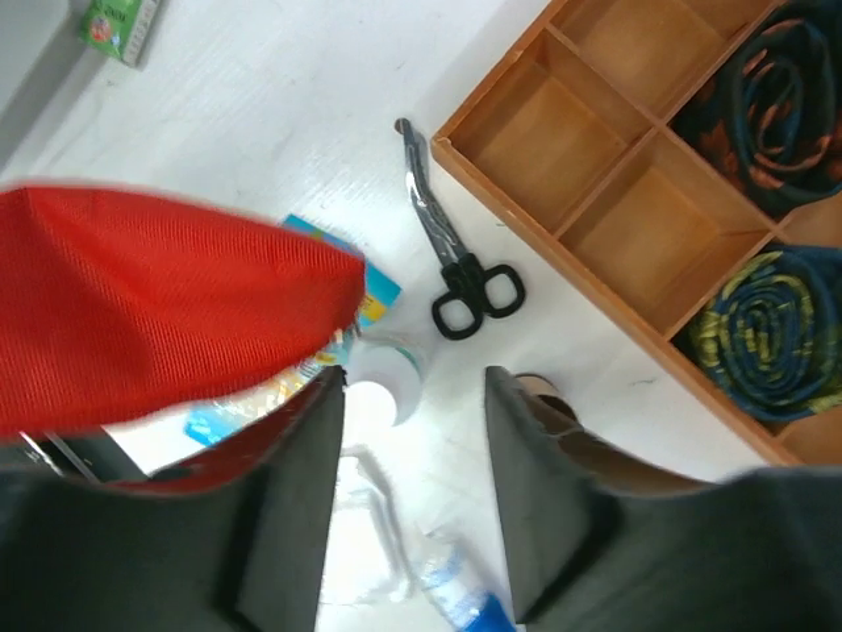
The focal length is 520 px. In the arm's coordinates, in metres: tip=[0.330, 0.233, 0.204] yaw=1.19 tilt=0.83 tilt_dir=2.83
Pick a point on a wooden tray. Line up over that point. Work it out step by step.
Wooden tray: at (562, 141)
Spot straight below the gripper: (439, 326)
Error right in the picture ≈ 0.077 m
Error up in the picture ≈ 0.117 m
Picture right, in the arm's axes = (cos(yaw), sin(yaw)) = (cos(1.19), sin(1.19)) = (0.372, 0.928)
Picture up, in the arm's axes = (-sin(yaw), cos(yaw)) = (-0.928, 0.372)
Move = error right · picture right + error up · picture up = 0.077 · (0.372, 0.928) + 0.117 · (-0.928, 0.372) = (-0.080, 0.115) m
Target = tip + move = (0.330, 0.233) + (-0.080, 0.115) = (0.250, 0.348) m
Length of the move = √((-0.080)² + 0.115²) = 0.140 m
Already lined up (within 0.02 m)? 0.140 ≥ 0.02, so no
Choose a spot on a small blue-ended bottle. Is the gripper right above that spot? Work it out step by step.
Small blue-ended bottle: at (449, 578)
Spot straight below the gripper: (439, 326)
Error right in the picture ≈ 0.007 m
Error up in the picture ≈ -0.160 m
Picture right, in the arm's axes = (cos(yaw), sin(yaw)) = (cos(1.19), sin(1.19)) = (0.372, 0.928)
Picture up, in the arm's axes = (-sin(yaw), cos(yaw)) = (-0.928, 0.372)
Move = error right · picture right + error up · picture up = 0.007 · (0.372, 0.928) + (-0.160) · (-0.928, 0.372) = (0.151, -0.053) m
Target = tip + move = (0.330, 0.233) + (0.151, -0.053) = (0.481, 0.180) m
Length of the move = √(0.151² + (-0.053)²) = 0.160 m
Lined up (within 0.02 m)? 0.160 ≥ 0.02, so no
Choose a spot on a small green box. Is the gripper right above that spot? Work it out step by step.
Small green box: at (115, 25)
Spot straight below the gripper: (439, 326)
Error right in the picture ≈ -0.206 m
Error up in the picture ≈ 0.192 m
Picture right, in the arm's axes = (cos(yaw), sin(yaw)) = (cos(1.19), sin(1.19)) = (0.372, 0.928)
Picture up, in the arm's axes = (-sin(yaw), cos(yaw)) = (-0.928, 0.372)
Move = error right · picture right + error up · picture up = -0.206 · (0.372, 0.928) + 0.192 · (-0.928, 0.372) = (-0.255, -0.120) m
Target = tip + move = (0.330, 0.233) + (-0.255, -0.120) = (0.075, 0.113) m
Length of the move = √((-0.255)² + (-0.120)²) = 0.282 m
Lined up (within 0.02 m)? 0.282 ≥ 0.02, so no
